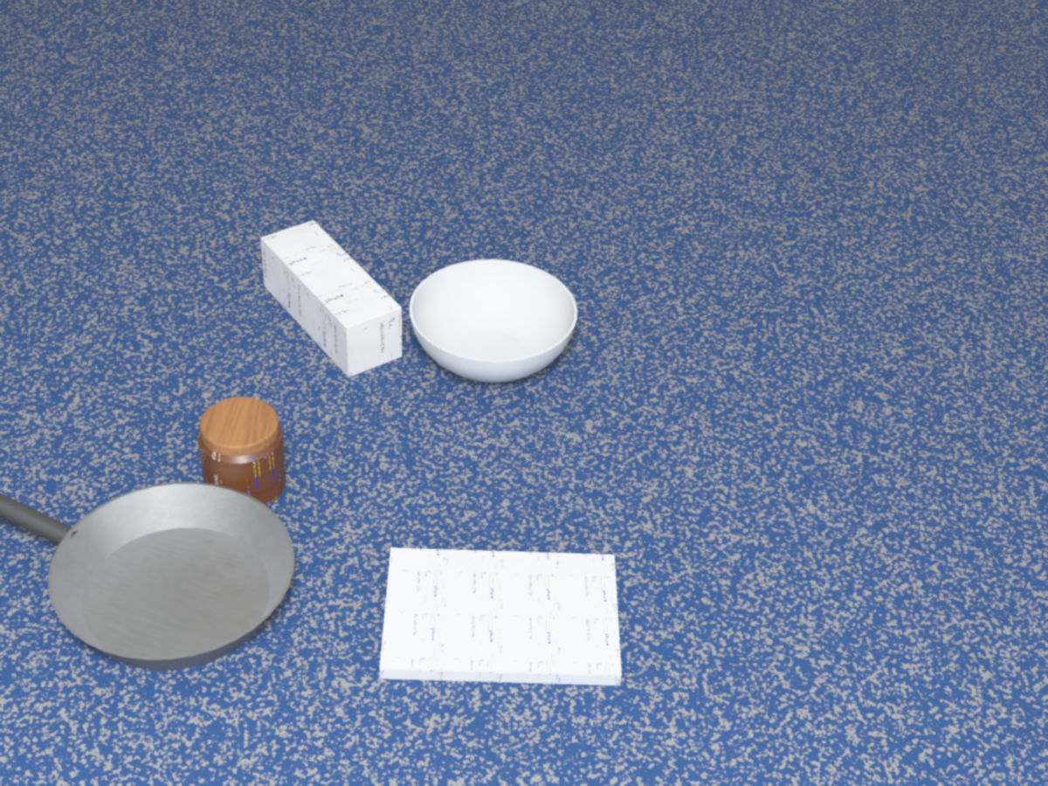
<question>distance the surface at x=168, y=360 and the book at x=501, y=617
(a) 0.57m
(b) 3.16m
(c) 1.01m
(d) 1.79m</question>
<answer>(a) 0.57m</answer>
<question>distance the surface at x=498, y=245 and the bowl at x=492, y=319
(a) 0.64m
(b) 0.33m
(c) 0.09m
(d) 0.17m</question>
<answer>(d) 0.17m</answer>
<question>distance the pan at x=165, y=572 and the box at x=332, y=298
(a) 0.20m
(b) 0.10m
(c) 0.41m</question>
<answer>(c) 0.41m</answer>
<question>distance the surface at x=565, y=635 and the surface at x=873, y=95
(a) 9.59m
(b) 1.23m
(c) 2.44m
(d) 4.84m</question>
<answer>(b) 1.23m</answer>
<question>distance the surface at x=552, y=315 and the surface at x=666, y=758
(a) 0.33m
(b) 2.37m
(c) 0.64m
(d) 1.23m</question>
<answer>(c) 0.64m</answer>
